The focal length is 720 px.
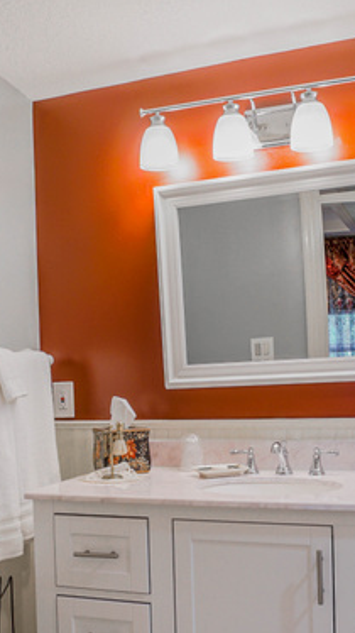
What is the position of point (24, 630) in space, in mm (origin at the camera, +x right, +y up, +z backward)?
(-543, -1112, -2460)

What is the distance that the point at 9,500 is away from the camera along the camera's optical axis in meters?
2.19

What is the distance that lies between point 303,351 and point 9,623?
1368 millimetres

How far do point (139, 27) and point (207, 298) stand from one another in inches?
34.8

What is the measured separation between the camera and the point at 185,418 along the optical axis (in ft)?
8.34

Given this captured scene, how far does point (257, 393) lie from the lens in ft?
8.05

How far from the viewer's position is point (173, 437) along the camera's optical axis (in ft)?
8.32

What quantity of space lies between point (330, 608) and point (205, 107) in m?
1.72

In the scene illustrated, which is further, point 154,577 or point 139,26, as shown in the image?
point 139,26

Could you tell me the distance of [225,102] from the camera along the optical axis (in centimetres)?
247

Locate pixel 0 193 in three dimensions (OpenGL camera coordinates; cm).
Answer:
(-63, 43, -261)

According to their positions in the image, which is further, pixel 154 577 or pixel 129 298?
pixel 129 298

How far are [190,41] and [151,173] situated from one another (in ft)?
1.48

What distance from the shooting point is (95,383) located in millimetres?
2693

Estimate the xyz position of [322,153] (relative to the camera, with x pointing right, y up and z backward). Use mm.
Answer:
(473, 527, -2434)

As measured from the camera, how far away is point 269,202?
247cm

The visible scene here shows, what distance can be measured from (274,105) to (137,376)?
41.0 inches

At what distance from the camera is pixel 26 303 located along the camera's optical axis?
272 centimetres

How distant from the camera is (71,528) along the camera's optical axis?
2.00 metres

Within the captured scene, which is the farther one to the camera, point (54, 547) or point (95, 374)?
point (95, 374)

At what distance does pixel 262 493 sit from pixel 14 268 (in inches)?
48.5
